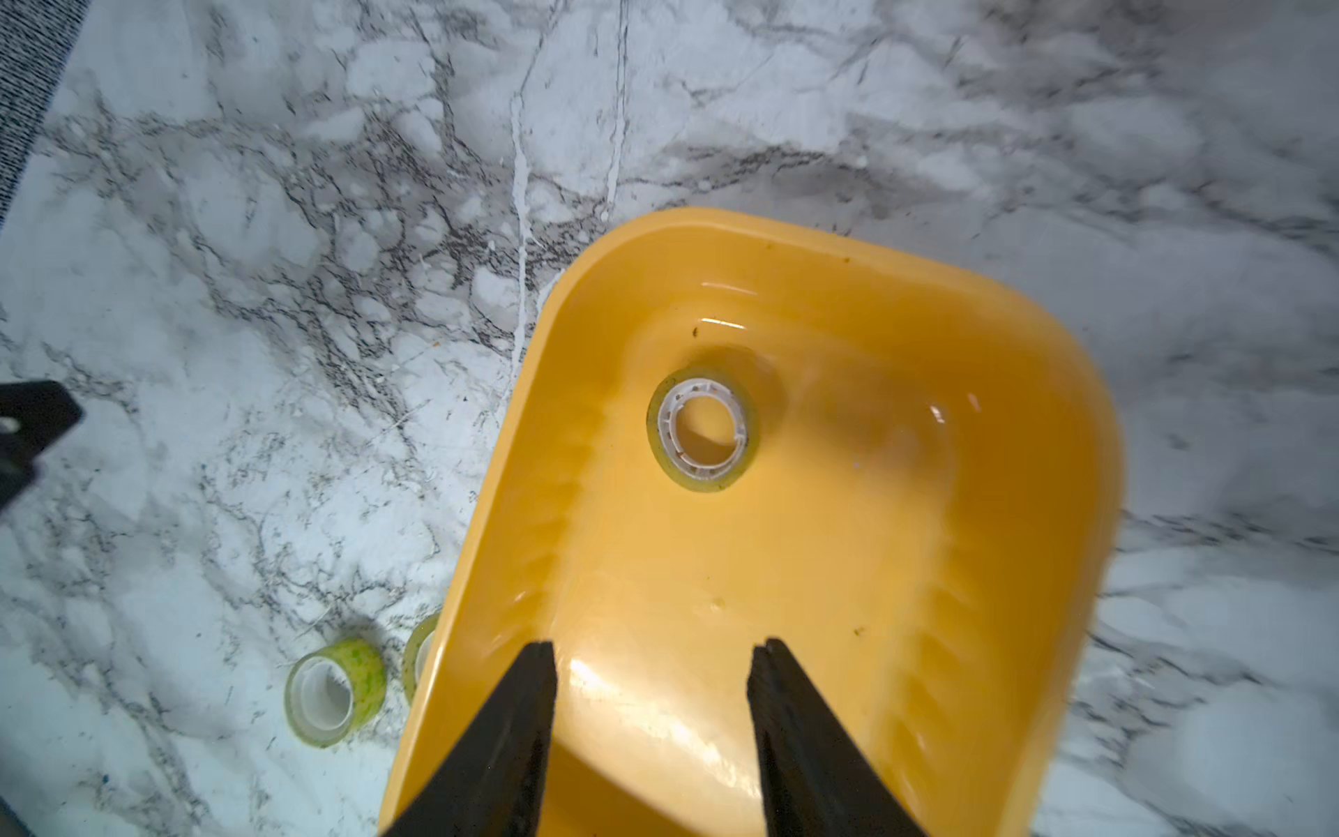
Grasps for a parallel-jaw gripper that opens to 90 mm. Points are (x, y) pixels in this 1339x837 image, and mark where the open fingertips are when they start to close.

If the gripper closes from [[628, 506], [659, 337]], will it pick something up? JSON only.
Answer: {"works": false, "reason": "slips"}

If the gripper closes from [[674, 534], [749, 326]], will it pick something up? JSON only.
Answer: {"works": false, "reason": "blocked"}

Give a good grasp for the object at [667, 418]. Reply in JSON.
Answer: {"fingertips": [[692, 518], [713, 342]]}

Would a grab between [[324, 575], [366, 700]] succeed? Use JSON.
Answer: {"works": false, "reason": "finger_hits_object"}

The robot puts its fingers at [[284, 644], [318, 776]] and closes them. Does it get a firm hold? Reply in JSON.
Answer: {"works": false, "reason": "slips"}

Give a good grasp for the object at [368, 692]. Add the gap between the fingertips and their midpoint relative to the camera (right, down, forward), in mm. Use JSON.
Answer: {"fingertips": [[324, 621], [364, 753]], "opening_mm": 61, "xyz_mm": [-150, 124, 226]}

